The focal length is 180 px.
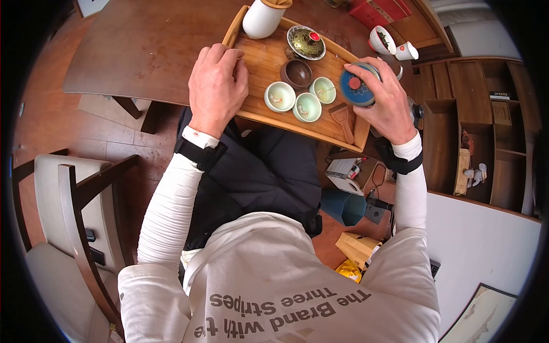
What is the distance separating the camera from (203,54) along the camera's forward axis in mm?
195

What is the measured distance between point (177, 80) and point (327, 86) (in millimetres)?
302

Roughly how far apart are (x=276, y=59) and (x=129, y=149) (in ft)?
3.060

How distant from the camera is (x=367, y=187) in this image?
142.2 centimetres

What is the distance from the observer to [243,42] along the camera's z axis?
27.7 cm

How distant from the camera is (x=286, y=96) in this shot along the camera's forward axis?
315 mm

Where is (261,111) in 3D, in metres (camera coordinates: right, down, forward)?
(-0.031, -0.114, 0.313)

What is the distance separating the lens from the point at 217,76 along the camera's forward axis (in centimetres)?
19.0

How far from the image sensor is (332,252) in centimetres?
133.3

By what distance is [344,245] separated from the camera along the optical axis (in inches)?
50.37

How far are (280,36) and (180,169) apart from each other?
33.7 cm

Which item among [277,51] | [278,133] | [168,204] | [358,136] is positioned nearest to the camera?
[168,204]

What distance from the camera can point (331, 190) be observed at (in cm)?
107.7

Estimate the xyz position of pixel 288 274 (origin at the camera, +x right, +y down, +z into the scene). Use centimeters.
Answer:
(1.8, 18.1, 27.8)

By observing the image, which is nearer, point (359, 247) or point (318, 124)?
point (318, 124)

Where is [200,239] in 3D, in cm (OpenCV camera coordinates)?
(-17.7, 15.1, 35.3)

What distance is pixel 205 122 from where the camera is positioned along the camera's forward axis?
0.730 feet

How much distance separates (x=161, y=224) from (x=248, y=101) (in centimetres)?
25.9

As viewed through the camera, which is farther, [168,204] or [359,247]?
[359,247]

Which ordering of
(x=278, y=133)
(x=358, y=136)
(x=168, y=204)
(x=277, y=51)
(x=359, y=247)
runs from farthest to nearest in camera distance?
1. (x=359, y=247)
2. (x=278, y=133)
3. (x=358, y=136)
4. (x=277, y=51)
5. (x=168, y=204)

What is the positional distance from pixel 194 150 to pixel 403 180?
370 millimetres

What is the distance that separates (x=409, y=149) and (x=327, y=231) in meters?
1.225
